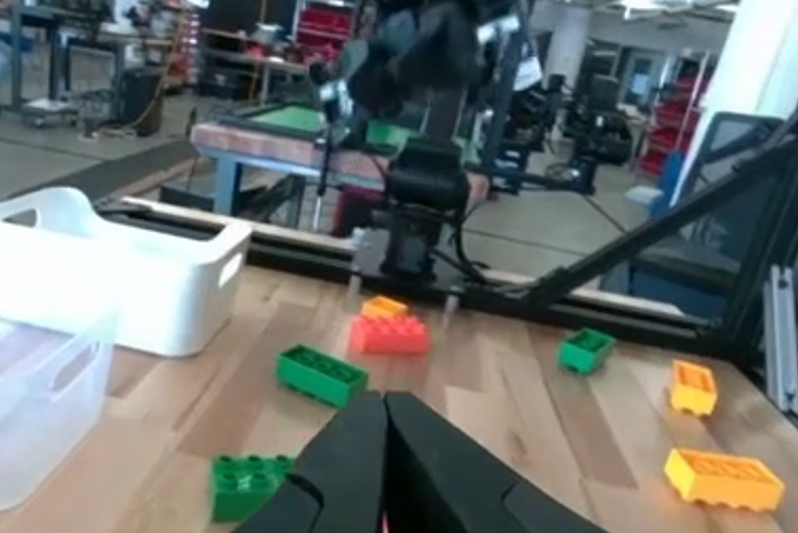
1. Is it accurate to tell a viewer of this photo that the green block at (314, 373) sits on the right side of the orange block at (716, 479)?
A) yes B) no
B
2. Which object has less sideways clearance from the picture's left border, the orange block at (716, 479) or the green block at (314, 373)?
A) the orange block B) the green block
B
